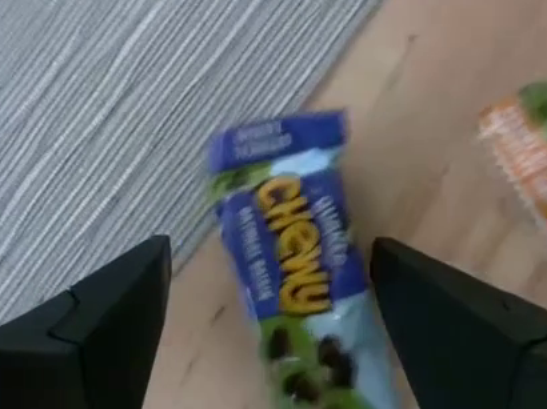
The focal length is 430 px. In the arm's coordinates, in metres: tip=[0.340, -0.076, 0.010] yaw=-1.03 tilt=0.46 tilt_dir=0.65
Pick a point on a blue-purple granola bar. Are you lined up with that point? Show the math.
Blue-purple granola bar: pixel (284, 255)
Going straight down, the gripper lands at: (279, 260)
Gap right in the image ≈ 0.001 m
Gap up in the image ≈ 0.002 m
Image right, in the arm's axes = (cos(yaw), sin(yaw)) = (cos(-1.03), sin(-1.03)) = (0.515, -0.857)
Image up, in the arm's axes = (-sin(yaw), cos(yaw)) = (0.857, 0.515)
Move = gap right * image right + gap up * image up = 0.001 * (0.515, -0.857) + 0.002 * (0.857, 0.515) = (0.002, 0.000) m
New position = tip + move = (0.340, -0.076) + (0.002, 0.000) = (0.342, -0.076) m
Length of the move = sqrt(0.002^2 + 0.000^2) = 0.002 m
Lined up (within 0.02 m)? 0.002 < 0.02, so yes
